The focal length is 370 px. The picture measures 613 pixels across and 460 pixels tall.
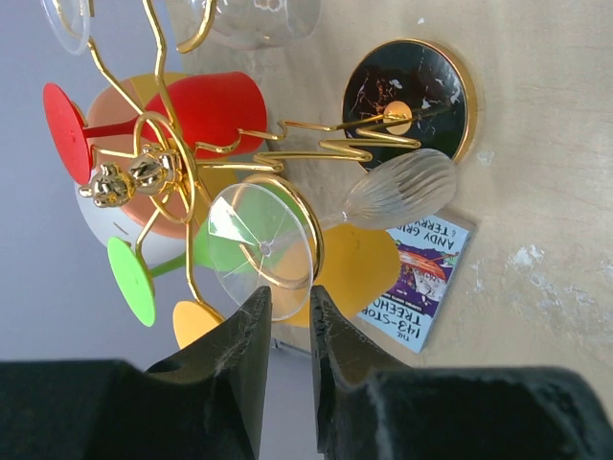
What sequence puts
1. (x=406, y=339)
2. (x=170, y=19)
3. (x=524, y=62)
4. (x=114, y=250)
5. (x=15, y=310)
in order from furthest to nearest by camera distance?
1. (x=170, y=19)
2. (x=15, y=310)
3. (x=406, y=339)
4. (x=524, y=62)
5. (x=114, y=250)

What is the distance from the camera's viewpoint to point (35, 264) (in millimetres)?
563

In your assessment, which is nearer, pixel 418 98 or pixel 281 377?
pixel 418 98

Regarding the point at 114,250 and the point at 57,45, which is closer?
the point at 114,250

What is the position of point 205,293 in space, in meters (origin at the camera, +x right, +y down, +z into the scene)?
(-0.214, 0.122, 0.752)

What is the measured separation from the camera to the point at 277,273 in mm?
157

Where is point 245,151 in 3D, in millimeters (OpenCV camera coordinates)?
(-67, -83, 383)

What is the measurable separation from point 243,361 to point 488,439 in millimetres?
61

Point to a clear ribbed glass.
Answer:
(402, 187)

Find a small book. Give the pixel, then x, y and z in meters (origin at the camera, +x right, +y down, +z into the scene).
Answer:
[421, 273], at (0.134, 0.049, 0.451)

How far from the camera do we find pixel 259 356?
0.107m

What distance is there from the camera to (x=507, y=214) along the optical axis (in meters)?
0.378

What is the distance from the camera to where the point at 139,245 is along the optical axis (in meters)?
0.262

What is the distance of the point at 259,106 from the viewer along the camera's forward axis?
1.183ft

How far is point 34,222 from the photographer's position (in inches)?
22.07

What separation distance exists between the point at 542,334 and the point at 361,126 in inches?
11.92

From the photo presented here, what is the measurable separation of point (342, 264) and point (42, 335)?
547mm

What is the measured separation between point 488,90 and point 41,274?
2.153 feet

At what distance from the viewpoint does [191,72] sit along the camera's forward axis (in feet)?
2.189
